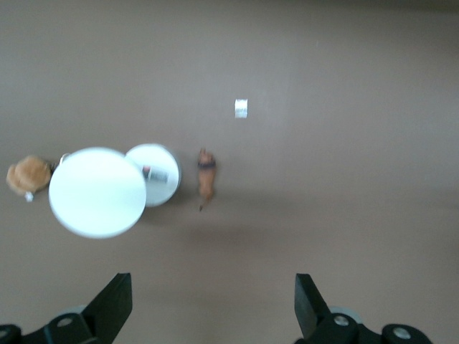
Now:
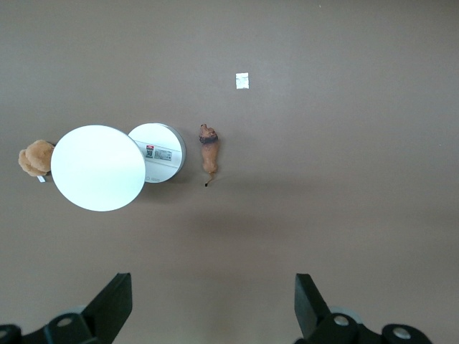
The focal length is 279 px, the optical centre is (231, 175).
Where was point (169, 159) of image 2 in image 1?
[165, 181]
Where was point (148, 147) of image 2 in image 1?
[144, 168]
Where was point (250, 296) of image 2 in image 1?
[240, 322]
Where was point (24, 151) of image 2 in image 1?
[13, 167]
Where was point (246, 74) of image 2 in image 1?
[245, 102]
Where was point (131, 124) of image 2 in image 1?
[128, 144]
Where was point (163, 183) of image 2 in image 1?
[159, 206]
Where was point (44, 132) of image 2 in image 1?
[37, 148]
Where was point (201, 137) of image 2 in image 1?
[199, 162]
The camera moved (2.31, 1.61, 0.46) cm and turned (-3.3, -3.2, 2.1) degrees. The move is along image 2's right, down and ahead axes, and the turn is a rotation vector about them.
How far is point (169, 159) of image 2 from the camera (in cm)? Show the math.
In image 1: (165, 181)
Lens distortion: small
Corrected for the turn = (165, 181) rotated by (3.3, 3.2, -2.1) degrees = (181, 167)
Parallax in x = 181 − 169 = 12 px
Pixels from centre = 181 − 231 = -50 px
Depth = (focal length × move right − pixels from centre × move ahead) / parallax = (279 × 2.31 − (-50) × 0.46) / 12 = (644.49 − (-23)) / 12 = 667.49 / 12 = 55.6 cm
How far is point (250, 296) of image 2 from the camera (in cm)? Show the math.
In image 1: (240, 322)
Lens distortion: small
Corrected for the turn = (240, 322) rotated by (3.3, 3.2, -2.1) degrees = (260, 302)
Parallax in x = 260 − 250 = 10 px
Pixels from centre = 260 − 231 = 29 px
Depth = (focal length × move right − pixels from centre × move ahead) / parallax = (279 × 2.31 − 29 × 0.46) / 10 = (644.49 − 13.34) / 10 = 631.15 / 10 = 63.1 cm
